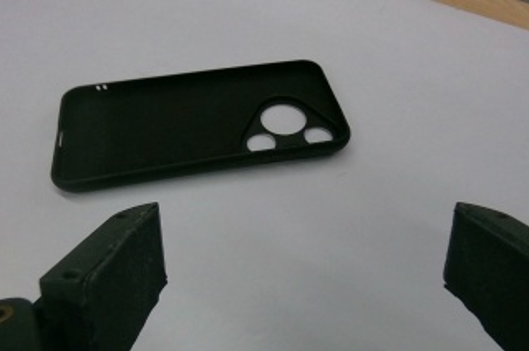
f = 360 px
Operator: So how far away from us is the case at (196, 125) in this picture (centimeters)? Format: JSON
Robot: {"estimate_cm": 22.3}
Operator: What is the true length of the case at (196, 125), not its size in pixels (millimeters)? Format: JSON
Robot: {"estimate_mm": 173}
